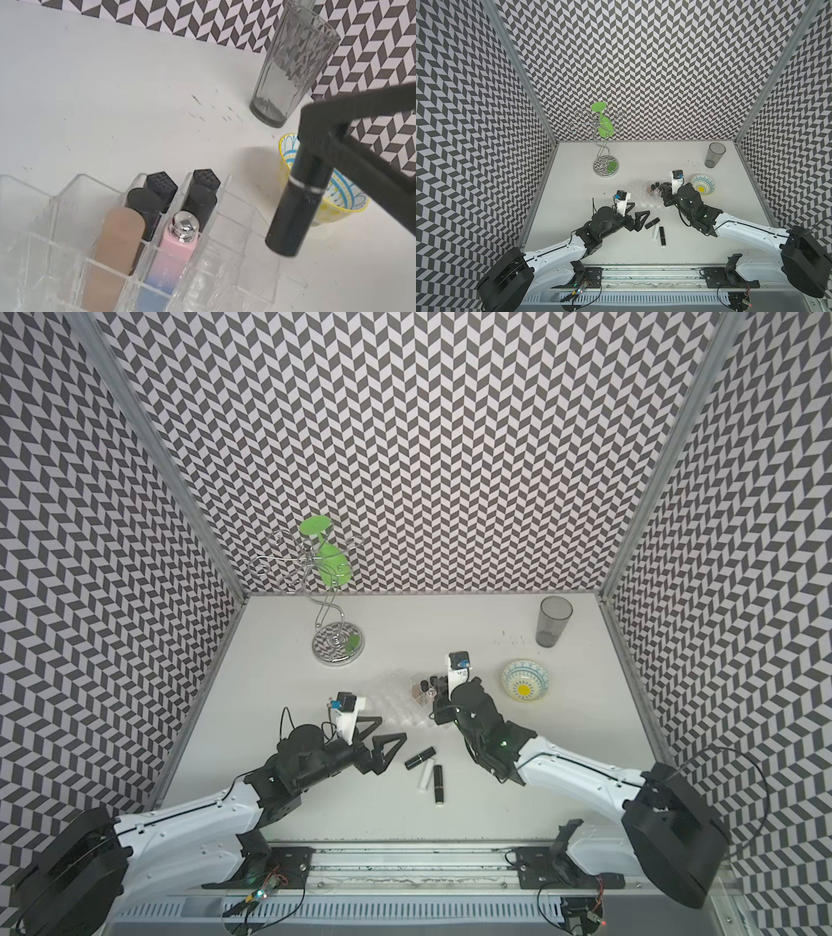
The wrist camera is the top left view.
Guess how far point (19,53) is from the lens.
=> That's 45.7 centimetres.
Looking at this photo, what's the depth of point (296,83)?
=> The camera is 54.6 centimetres from point (296,83).
How far is point (135,208) to point (360,110)?
=> The distance is about 13.4 centimetres.
the depth at point (360,110)?
=> Point (360,110) sits about 16.0 centimetres away.
Who's farther from the camera here, point (0,19) or point (135,208)?
=> Point (0,19), I'd say.
How far is point (19,53) away from point (231,128)?
=> The distance is about 25.0 centimetres.
Depth estimate for point (231,128), please.
=> 53.4 centimetres, roughly.
Point (170,17) and point (0,19): distance?
=> Roughly 26.2 centimetres.
